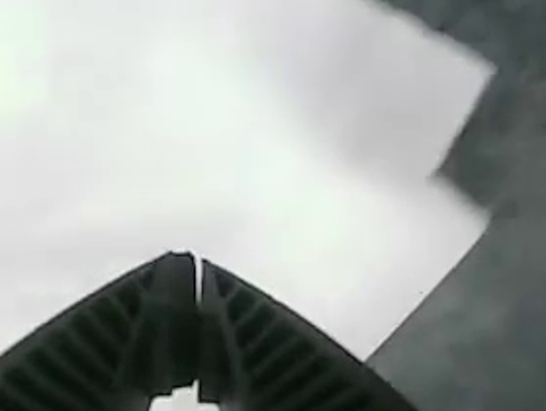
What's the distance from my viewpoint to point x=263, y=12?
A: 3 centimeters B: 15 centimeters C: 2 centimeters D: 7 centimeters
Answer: B: 15 centimeters
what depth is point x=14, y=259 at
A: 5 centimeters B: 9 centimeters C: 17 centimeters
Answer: C: 17 centimeters
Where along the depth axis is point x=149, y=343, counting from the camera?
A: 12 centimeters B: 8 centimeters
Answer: A: 12 centimeters
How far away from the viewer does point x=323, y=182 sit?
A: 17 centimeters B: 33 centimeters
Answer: A: 17 centimeters
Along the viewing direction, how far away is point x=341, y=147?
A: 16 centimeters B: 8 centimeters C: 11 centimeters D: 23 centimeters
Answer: A: 16 centimeters
